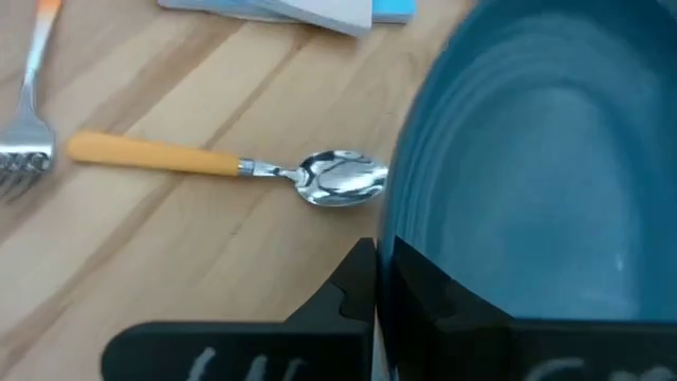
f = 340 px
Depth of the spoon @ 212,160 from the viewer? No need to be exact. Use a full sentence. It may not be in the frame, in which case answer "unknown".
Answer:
As far as I can tell, the spoon @ 212,160 is 209 millimeters from the camera.
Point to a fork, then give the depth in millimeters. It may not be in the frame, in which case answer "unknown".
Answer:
30,116, 194 millimeters
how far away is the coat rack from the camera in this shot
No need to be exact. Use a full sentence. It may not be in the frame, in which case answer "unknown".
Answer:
unknown
